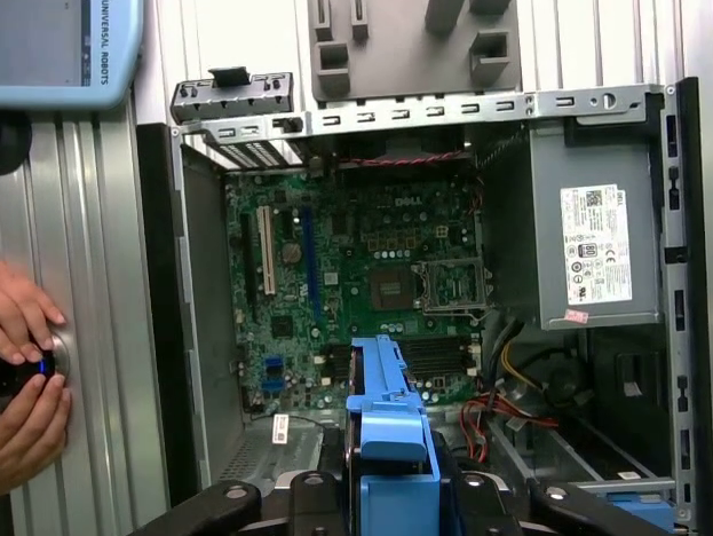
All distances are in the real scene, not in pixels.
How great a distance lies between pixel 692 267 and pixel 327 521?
0.979ft

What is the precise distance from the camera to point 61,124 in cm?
47.3

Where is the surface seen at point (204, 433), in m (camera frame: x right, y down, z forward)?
(-0.103, 0.112, 0.304)

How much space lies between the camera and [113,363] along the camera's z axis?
0.481 metres

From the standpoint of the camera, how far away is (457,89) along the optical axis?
45.2 centimetres

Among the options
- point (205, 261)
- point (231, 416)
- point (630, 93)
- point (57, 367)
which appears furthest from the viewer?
point (57, 367)

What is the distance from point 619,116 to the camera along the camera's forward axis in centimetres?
28.4

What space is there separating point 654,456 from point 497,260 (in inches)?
7.36

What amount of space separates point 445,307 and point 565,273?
0.475 feet

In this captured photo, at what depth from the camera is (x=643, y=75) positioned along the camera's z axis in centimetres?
45.0

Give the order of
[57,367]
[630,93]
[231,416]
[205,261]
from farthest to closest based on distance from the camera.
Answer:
[57,367], [231,416], [205,261], [630,93]

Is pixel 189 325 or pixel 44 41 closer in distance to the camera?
pixel 189 325

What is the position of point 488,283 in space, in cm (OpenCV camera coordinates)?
(12.2, 1.4, 42.1)

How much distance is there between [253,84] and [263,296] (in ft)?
0.657

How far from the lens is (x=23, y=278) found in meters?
0.465

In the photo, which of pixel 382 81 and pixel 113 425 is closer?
pixel 382 81

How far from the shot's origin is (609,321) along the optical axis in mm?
300

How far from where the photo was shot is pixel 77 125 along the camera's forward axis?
0.473 metres

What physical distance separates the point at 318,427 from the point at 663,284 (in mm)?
324

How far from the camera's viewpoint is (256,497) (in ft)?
0.332

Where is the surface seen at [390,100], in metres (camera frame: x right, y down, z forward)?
(0.035, -0.169, 0.459)

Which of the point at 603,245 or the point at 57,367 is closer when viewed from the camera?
the point at 603,245

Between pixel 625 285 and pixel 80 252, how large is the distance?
50.6cm
